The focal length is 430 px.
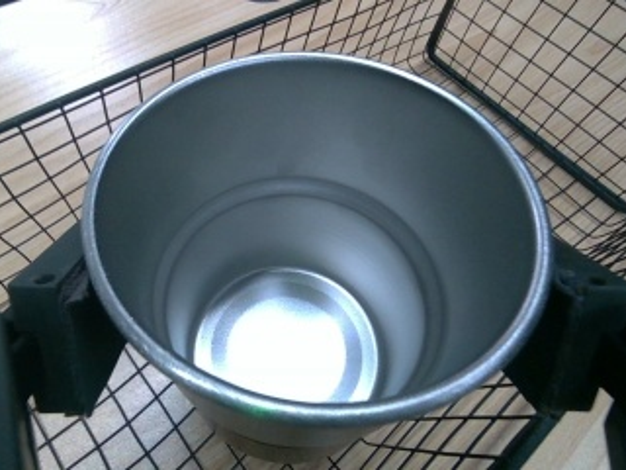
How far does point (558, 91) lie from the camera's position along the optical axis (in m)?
0.277

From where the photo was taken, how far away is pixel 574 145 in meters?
0.255

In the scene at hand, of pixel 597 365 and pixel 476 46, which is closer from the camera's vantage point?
pixel 597 365

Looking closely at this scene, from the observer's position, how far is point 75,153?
0.204 metres

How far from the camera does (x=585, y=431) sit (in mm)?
177

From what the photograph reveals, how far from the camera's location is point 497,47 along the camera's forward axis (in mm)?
288

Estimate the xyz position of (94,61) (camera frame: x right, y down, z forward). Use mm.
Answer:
(-129, -103, 239)

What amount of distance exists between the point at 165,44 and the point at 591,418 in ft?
0.944

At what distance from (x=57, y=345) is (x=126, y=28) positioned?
0.251 m

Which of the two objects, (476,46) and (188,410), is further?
(476,46)

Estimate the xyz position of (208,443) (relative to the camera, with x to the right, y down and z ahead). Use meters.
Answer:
(-0.039, 0.077, 0.153)

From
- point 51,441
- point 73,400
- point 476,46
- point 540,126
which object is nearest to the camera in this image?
point 73,400

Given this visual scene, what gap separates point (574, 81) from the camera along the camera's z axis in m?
0.284

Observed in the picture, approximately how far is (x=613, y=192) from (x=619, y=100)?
0.082 m

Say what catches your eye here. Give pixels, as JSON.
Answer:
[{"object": "steel cup", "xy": [312, 265]}]

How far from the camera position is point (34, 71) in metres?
0.229

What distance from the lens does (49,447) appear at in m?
0.143

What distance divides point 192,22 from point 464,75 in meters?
0.175
